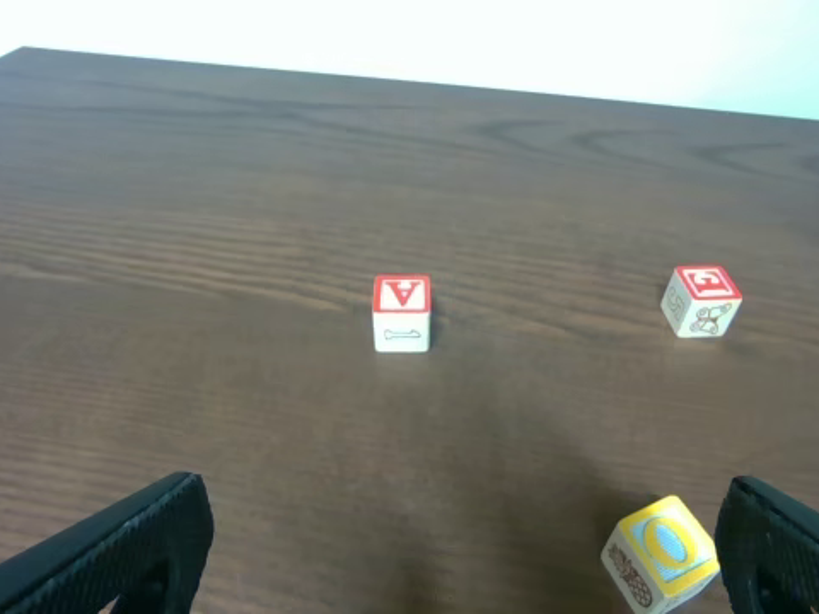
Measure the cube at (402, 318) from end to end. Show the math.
Real span ~ 4.2 cm
Opposite edges: (402, 275), (402, 352)
Apparent span = 352 - 275 = 77 px
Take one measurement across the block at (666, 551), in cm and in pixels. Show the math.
Real span ~ 3.9 cm
Opposite edges: (617, 583), (702, 530)
Apparent span = sqrt((702 - 617)**2 + (583 - 530)**2) = 100 px
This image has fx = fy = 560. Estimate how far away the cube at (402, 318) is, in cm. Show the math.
Depth = focal length * real span / apparent span = 560 * 4.2 / 77 = 30.5 cm
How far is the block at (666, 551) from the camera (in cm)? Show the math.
Depth = focal length * real span / apparent span = 560 * 3.9 / 100 = 21.8 cm
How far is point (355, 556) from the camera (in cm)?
22.5
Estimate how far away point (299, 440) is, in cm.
26.2
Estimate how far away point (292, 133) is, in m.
0.48
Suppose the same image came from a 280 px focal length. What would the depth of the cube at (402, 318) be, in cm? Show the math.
Depth = focal length * real span / apparent span = 280 * 4.2 / 77 = 15.3 cm
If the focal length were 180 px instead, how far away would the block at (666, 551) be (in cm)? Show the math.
Depth = focal length * real span / apparent span = 180 * 3.9 / 100 = 7.0 cm
